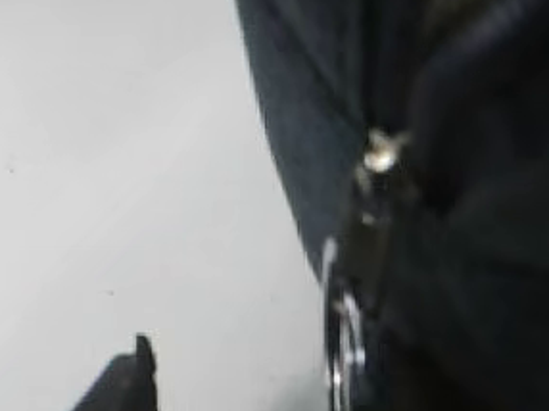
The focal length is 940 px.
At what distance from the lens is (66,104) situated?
0.219 metres

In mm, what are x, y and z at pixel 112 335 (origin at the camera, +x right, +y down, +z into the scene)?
(-32, 25, 184)

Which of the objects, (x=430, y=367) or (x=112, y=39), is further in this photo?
(x=112, y=39)

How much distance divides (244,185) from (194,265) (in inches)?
0.82

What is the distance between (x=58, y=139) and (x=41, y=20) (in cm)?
3.9

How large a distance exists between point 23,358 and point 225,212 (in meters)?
0.049

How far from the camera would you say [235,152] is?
0.202m

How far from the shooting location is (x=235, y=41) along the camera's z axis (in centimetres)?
21.9

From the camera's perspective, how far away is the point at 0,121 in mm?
221

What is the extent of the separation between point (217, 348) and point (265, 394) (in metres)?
0.014

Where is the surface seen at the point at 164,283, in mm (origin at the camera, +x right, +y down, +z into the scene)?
(-22, 16, 188)

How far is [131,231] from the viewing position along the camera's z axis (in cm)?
19.6

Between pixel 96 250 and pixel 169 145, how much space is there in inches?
1.13

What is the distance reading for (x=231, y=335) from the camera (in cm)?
17.9

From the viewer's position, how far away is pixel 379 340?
0.111 metres

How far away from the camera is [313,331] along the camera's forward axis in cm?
17.5

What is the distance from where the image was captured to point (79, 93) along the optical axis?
220 mm

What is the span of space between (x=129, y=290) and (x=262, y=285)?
2.7 cm

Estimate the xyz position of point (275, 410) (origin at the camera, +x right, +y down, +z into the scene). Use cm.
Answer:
(0.0, 3.7, 16.9)
